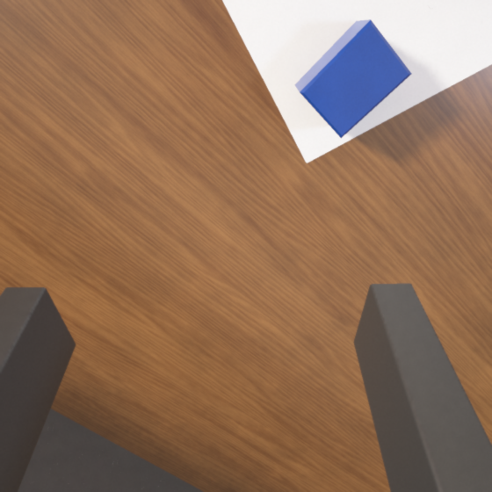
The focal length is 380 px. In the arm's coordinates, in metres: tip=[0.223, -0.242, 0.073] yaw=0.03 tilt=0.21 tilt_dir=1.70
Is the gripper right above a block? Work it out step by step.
Block: at (352, 76)
Spot straight below the gripper: (239, 142)
Offset right in the image ≈ 0.058 m
Offset up in the image ≈ 0.039 m
Image right, in the arm's axes = (cos(yaw), sin(yaw)) = (cos(0.03), sin(0.03)) = (1.000, 0.030)
Image up, in the arm's axes = (-sin(yaw), cos(yaw)) = (-0.030, 1.000)
Move = offset right × image right + offset up × image up = 0.058 × (1.000, 0.030) + 0.039 × (-0.030, 1.000) = (0.057, 0.041) m
New position = tip + move = (0.223, -0.242) + (0.057, 0.041) = (0.280, -0.201) m
Distance to move = √(0.057² + 0.041²) = 0.070 m
Lined up (within 0.02 m)? 0.070 ≥ 0.02, so no
